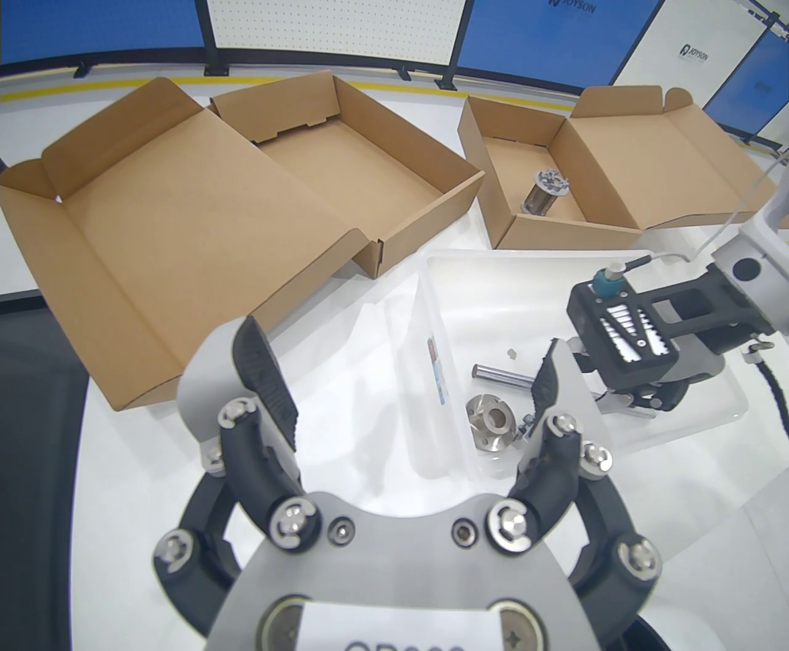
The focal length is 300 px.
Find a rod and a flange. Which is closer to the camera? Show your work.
Rod: at (498, 373), depth: about 31.7 cm
Flange: at (490, 420), depth: about 28.7 cm
Comparison: 28.7 < 31.7
Closer to the camera: flange
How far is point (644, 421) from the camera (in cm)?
32.7
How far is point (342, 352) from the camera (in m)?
0.31
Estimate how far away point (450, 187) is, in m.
0.43
